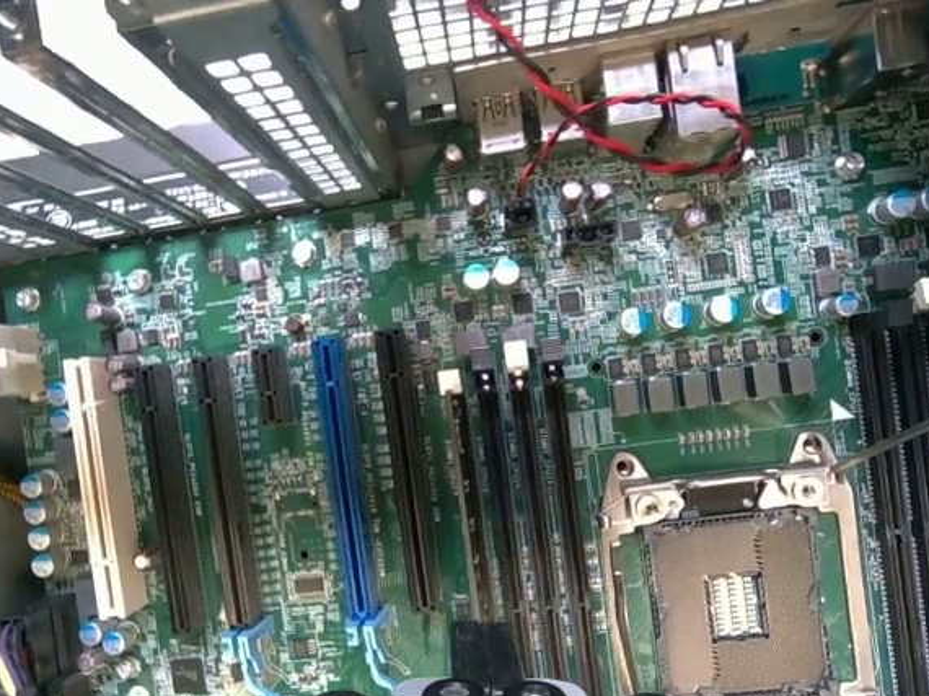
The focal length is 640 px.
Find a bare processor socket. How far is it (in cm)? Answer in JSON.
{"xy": [732, 594], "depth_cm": 19.9}
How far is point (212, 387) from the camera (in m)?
0.206
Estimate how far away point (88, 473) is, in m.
0.207
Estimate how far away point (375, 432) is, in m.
0.212
